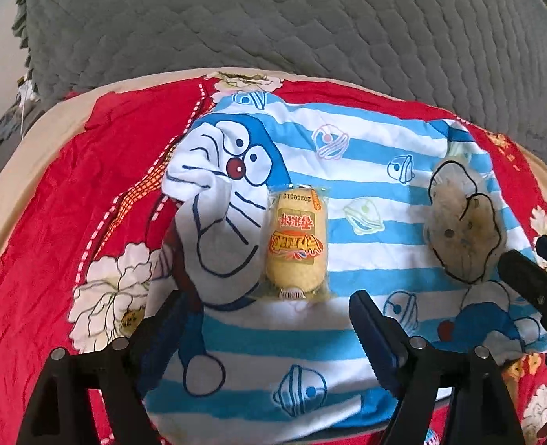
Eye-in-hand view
Operator: Could you estimate how far the blue-striped cartoon cloth @ (x=315, y=352) is from the camera?
Options: 4.1 centimeters | 7.7 centimeters | 14.3 centimeters | 26.7 centimeters
Robot: 14.3 centimeters
Operator: Is the spot at (x=245, y=352) farther from the camera than the bag @ (x=462, y=222), or is it the other way around?
Options: the bag @ (x=462, y=222) | the spot at (x=245, y=352)
Robot: the bag @ (x=462, y=222)
Operator: Roughly how far is the spot at (x=335, y=51) from the yellow snack packet @ (x=296, y=246) in the actual scene?
Options: 38.2 centimeters | 13.1 centimeters | 26.8 centimeters | 18.7 centimeters
Robot: 38.2 centimeters
Operator: For this photo, is the yellow snack packet @ (x=296, y=246) or the spot at (x=335, y=51) closer to the camera?
Options: the yellow snack packet @ (x=296, y=246) | the spot at (x=335, y=51)
Robot: the yellow snack packet @ (x=296, y=246)
Operator: Depth to the spot at (x=101, y=243), please.
Options: 31.8 centimeters | 15.4 centimeters | 7.5 centimeters | 3.6 centimeters
Robot: 15.4 centimeters
Operator: How do the spot at (x=191, y=373) and the spot at (x=426, y=262) compare, which is closer to the camera?
Options: the spot at (x=426, y=262) | the spot at (x=191, y=373)
Robot: the spot at (x=191, y=373)
